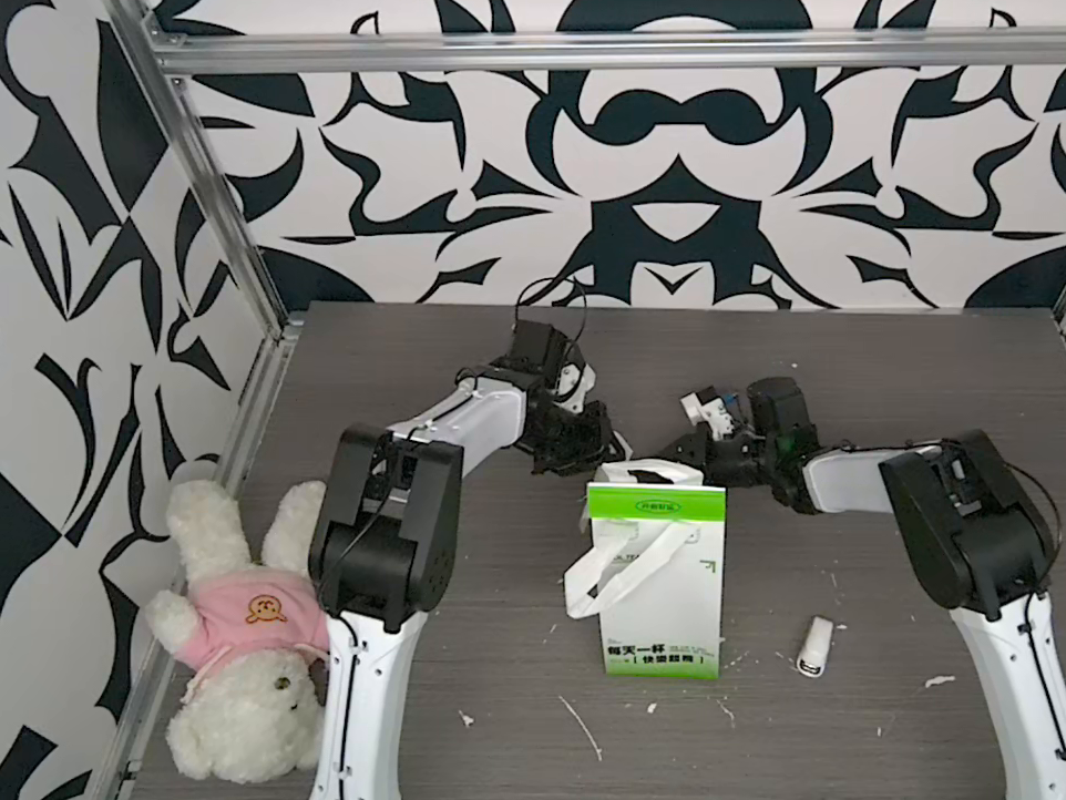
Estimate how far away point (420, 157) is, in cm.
106.9
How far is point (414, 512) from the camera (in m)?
0.610
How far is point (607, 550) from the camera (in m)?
0.701
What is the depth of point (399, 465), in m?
0.648
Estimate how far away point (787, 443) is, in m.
0.922
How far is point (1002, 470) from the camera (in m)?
0.673
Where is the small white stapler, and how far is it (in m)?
(809, 664), 0.887 m
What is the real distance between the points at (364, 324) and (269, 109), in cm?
33.5
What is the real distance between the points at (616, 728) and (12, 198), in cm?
75.7
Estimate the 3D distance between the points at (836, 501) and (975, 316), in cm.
55.9
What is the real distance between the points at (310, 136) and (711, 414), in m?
0.605
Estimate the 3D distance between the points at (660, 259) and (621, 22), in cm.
33.9
